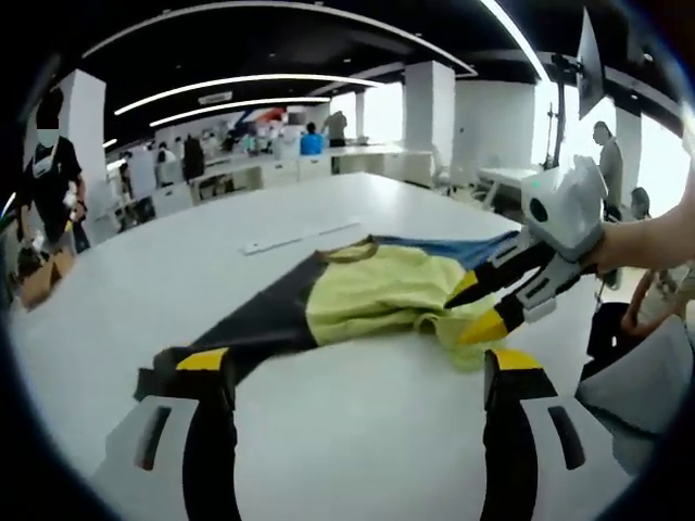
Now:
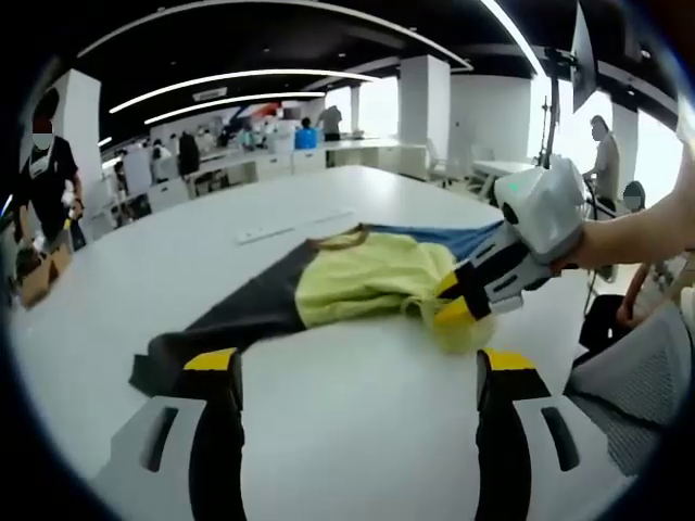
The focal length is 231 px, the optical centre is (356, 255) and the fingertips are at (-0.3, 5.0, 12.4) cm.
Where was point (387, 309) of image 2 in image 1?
[400, 326]
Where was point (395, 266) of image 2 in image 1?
[407, 280]
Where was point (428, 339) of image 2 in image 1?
[441, 357]
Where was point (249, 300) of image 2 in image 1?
[257, 315]
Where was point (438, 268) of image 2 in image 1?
[448, 282]
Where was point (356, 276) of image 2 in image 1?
[368, 291]
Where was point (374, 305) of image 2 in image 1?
[387, 322]
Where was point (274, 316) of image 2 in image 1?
[284, 332]
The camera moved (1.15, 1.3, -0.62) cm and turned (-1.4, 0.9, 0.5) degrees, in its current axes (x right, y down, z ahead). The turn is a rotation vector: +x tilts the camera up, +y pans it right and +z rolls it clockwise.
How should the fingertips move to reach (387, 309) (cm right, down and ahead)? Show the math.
In image 1: (400, 326)
Lens distortion: small
Corrected for the turn = (400, 326) rotated by (1.4, -0.9, -0.5) degrees = (397, 319)
Shift in x = 397 − 387 = 10 px
Pixels from centre = 397 − 356 = 41 px
Depth = (focal length × move right − pixels from centre × move ahead) ÷ shift = (231 × 1.15 − 41 × (-0.62)) ÷ 10 = (265.65 − (-25.42)) ÷ 10 = 291.07 ÷ 10 = 29.1 cm
Right of the camera = (x − centre x) × depth ÷ focal length = (387 − 356) × 29.1 ÷ 231 = 3.9 cm
Down from the camera = (y − centre y) × depth ÷ focal length = (309 − 255) × 29.1 ÷ 231 = 6.8 cm
From the fingertips = (right, down, depth) − fingertips = (3.9, 6.8, 29.1) − (-0.3, 5.0, 12.4) = (4.2, 1.8, 16.7) cm
Between the fingers? no
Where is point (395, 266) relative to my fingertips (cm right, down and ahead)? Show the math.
In image 1: (407, 280)
Lens distortion: small
Corrected for the turn = (407, 280) rotated by (1.4, -0.9, -0.5) degrees = (403, 274)
Shift in x = 403 − 395 = 8 px, too small to triangulate
Depth by eye ≈ 33.0 cm
Right of the camera = (x − centre x) × depth ÷ focal length = (395 − 356) × 33.0 ÷ 231 = 5.6 cm
Down from the camera = (y − centre y) × depth ÷ focal length = (266 − 255) × 33.0 ÷ 231 = 1.6 cm
From the fingertips = (right, down, depth) − fingertips = (5.6, 1.6, 33.0) − (-0.3, 5.0, 12.4) = (5.9, -3.4, 20.6) cm
Between the fingers? no
